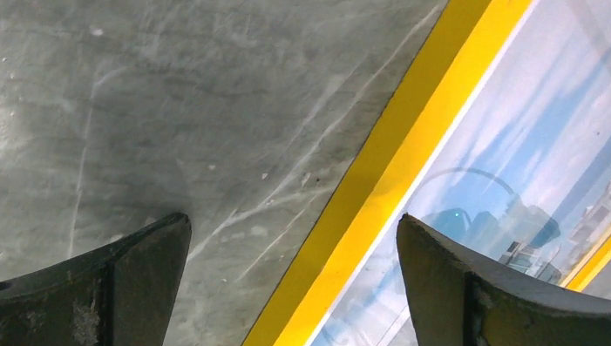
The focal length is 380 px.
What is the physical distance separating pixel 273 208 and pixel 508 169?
144 millimetres

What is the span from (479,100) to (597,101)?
0.334ft

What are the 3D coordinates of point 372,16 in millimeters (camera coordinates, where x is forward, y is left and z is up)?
(143, -26, 59)

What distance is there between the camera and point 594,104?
22.4cm

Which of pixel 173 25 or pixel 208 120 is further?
pixel 208 120

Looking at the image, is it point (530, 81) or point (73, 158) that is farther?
point (530, 81)

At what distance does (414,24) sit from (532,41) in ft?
0.221

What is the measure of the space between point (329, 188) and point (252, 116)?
0.056 metres

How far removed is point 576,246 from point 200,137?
0.336 meters

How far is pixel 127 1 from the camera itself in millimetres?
107

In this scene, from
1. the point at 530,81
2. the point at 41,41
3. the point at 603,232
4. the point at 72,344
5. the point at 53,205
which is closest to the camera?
the point at 72,344

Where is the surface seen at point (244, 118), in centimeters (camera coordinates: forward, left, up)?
(14.1, 2.3, 2.1)

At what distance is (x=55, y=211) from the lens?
5.04 inches

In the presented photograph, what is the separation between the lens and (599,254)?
0.358 metres

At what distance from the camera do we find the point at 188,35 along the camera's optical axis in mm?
119

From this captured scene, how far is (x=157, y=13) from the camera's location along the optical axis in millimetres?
112

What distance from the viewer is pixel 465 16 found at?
151 mm

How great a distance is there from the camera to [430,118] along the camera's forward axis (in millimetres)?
162

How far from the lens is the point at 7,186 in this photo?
0.386ft

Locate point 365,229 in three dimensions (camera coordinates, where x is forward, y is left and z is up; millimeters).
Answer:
(178, -29, -27)

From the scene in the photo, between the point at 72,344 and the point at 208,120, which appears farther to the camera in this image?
the point at 208,120

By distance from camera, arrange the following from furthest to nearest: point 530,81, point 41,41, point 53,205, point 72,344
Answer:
1. point 530,81
2. point 53,205
3. point 41,41
4. point 72,344

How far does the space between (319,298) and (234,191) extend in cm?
7.5
